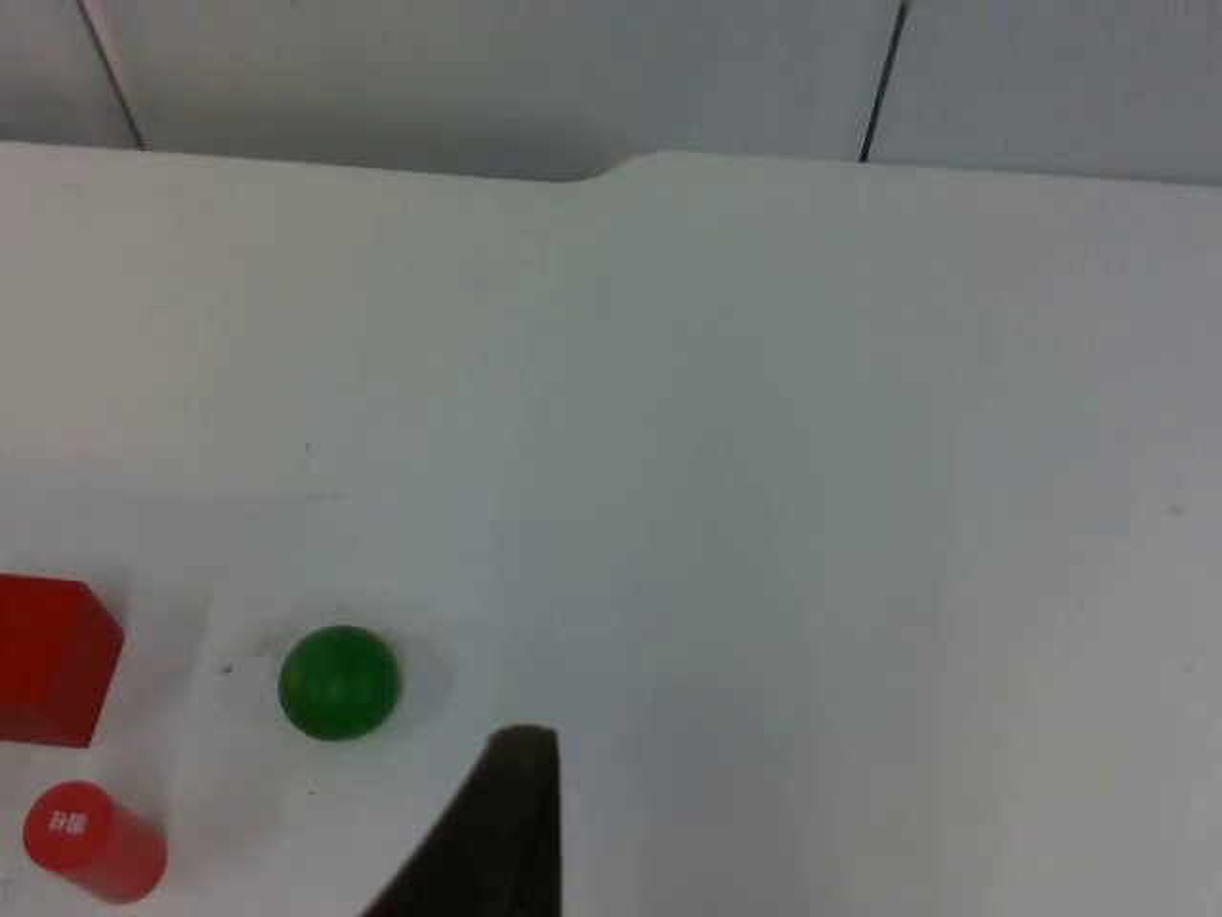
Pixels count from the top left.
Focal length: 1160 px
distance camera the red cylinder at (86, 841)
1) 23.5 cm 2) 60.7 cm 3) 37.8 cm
3
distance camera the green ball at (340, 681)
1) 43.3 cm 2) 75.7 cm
1
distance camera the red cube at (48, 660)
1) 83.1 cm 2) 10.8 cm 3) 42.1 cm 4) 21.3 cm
3
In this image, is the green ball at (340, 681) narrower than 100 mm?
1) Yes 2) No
1
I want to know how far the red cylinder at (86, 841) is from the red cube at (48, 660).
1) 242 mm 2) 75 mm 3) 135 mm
2
